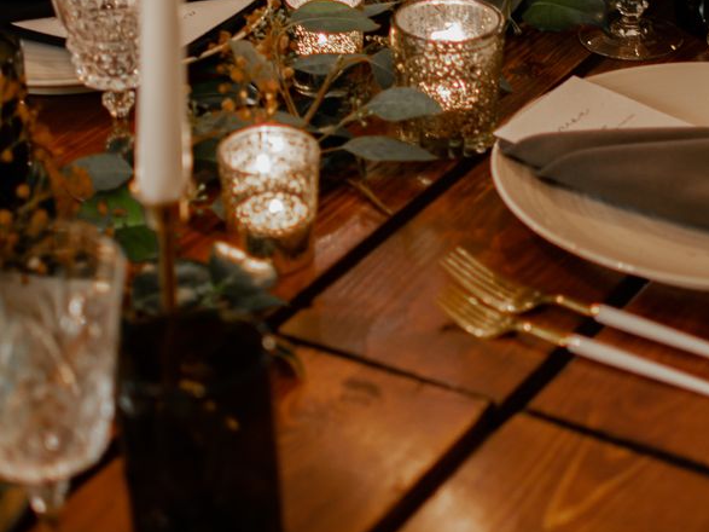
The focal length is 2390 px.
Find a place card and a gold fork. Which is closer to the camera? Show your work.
Place card: pixel (581, 113), depth ≈ 129.6 cm
Gold fork: pixel (600, 312), depth ≈ 115.5 cm
Comparison: 115.5 < 129.6
Closer: gold fork
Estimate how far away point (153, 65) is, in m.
0.971
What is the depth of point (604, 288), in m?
1.184
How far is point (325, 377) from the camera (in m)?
1.120
